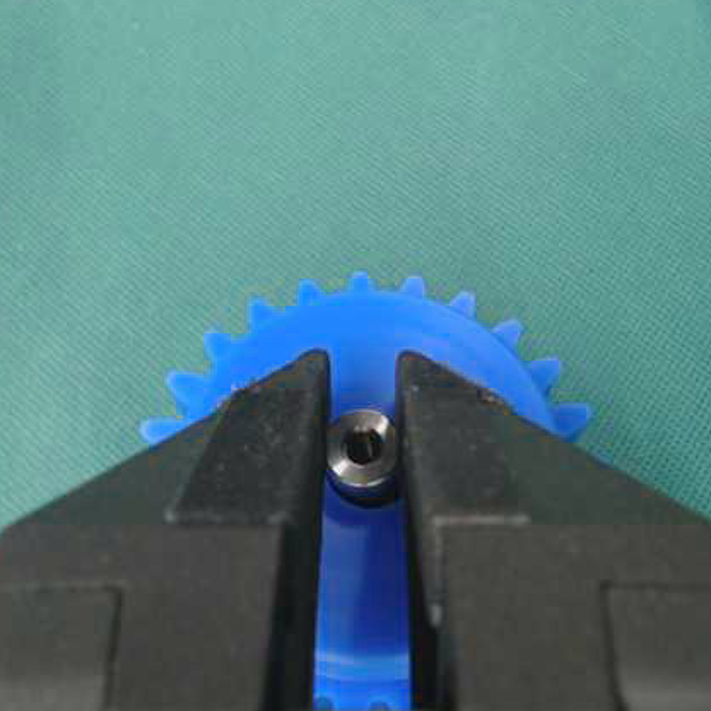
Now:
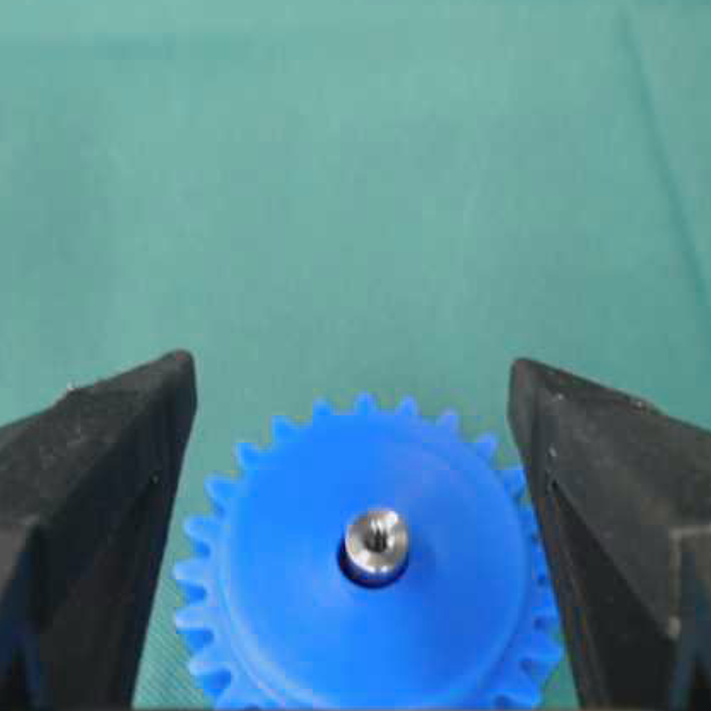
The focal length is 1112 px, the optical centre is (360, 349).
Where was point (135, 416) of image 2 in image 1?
on the gripper
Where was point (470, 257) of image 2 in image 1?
[487, 114]
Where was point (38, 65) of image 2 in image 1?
out of view
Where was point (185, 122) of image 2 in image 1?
out of view
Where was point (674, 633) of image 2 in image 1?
on the gripper
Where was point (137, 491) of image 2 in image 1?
on the gripper
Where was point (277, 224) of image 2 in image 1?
[258, 77]
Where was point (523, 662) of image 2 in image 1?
hidden
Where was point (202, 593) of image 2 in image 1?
hidden
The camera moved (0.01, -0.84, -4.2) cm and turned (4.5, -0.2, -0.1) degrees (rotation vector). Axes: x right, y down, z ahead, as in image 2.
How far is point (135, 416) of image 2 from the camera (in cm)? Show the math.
Same point in image 1: it moves with the camera, so can't triangulate
Depth by eye ≈ 12.5 cm
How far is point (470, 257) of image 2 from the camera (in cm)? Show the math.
Same point in image 1: (487, 114)
Lens distortion: small
Corrected for the turn = (487, 114) rotated by (-4.5, 0.2, 0.1) degrees = (490, 204)
Shift in y = 204 - 257 = -53 px
Pixels from centre = 204 - 349 = -145 px
Depth = (focal length · move down - pixels from centre · move ahead) / shift = (1112 · (-0.84) - (-145) · (-4.2)) / (-53) = (-934.08 - 609) / (-53) = -1543.08 / (-53) = 29.1 cm
